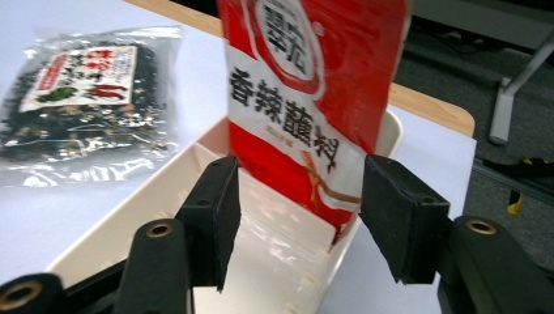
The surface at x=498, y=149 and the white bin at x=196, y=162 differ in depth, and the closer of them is the white bin at x=196, y=162.
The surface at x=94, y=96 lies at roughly 30 centimetres from the camera.
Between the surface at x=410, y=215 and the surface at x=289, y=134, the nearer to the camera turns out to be the surface at x=410, y=215.
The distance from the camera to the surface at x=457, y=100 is 143 centimetres.
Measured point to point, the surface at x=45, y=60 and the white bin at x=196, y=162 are 27 centimetres apart.
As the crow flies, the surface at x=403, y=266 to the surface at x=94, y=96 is 33 centimetres.
